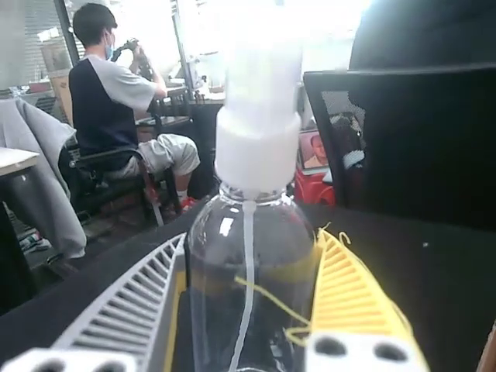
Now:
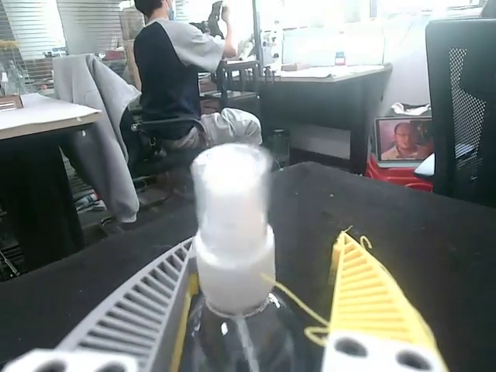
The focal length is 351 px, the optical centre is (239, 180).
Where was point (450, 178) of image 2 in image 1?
[343, 185]
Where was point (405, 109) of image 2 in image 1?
hidden
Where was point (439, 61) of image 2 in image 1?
[317, 101]
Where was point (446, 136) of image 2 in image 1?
[334, 153]
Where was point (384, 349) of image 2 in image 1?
on the gripper
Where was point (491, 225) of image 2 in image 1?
[347, 223]
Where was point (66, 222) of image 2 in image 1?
[13, 266]
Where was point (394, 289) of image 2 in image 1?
on the gripper
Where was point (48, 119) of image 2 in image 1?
out of view
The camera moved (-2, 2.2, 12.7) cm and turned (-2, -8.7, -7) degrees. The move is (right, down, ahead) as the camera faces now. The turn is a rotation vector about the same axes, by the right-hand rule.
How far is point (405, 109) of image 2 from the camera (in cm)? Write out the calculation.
In image 1: hidden, so can't triangulate
Depth by eye ≈ 157.5 cm
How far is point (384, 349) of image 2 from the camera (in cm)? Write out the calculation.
In image 1: it moves with the camera, so can't triangulate
Depth by eye ≈ 7.3 cm
